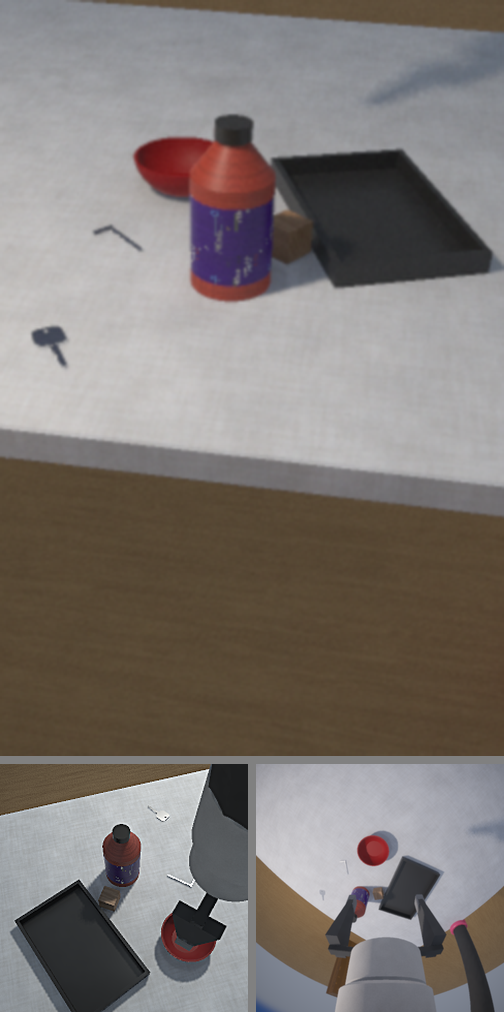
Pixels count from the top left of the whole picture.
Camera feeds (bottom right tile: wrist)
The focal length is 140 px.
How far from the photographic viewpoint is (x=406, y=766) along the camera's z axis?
274mm

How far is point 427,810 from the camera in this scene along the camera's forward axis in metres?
0.339

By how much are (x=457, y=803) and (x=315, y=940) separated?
7.771ft

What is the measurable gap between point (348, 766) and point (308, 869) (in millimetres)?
390

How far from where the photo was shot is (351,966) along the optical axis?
8.3 centimetres

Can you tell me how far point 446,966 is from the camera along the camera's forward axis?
7.027 feet

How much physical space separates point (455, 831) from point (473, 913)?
1.508m

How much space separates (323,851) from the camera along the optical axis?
434 millimetres

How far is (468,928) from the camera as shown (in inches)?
61.03

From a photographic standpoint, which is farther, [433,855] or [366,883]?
[366,883]

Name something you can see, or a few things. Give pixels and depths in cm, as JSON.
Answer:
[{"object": "bowl", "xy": [373, 850], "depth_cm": 41.7}, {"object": "hex key", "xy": [345, 865], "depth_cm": 45.0}, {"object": "tray", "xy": [408, 888], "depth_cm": 47.7}, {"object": "bottle", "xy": [361, 901], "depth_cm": 42.3}, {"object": "cube", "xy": [378, 893], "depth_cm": 46.5}]

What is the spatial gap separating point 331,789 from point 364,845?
0.219m

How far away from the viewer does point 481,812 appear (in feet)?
1.007

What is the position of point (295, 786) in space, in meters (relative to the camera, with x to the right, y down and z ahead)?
(-0.299, -0.351, 0.310)

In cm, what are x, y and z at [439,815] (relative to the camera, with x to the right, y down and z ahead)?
(17.7, -22.0, 34.1)

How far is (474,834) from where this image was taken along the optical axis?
351 millimetres

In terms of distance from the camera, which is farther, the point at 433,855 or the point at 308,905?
the point at 308,905

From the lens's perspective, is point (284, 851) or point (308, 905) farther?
point (308, 905)
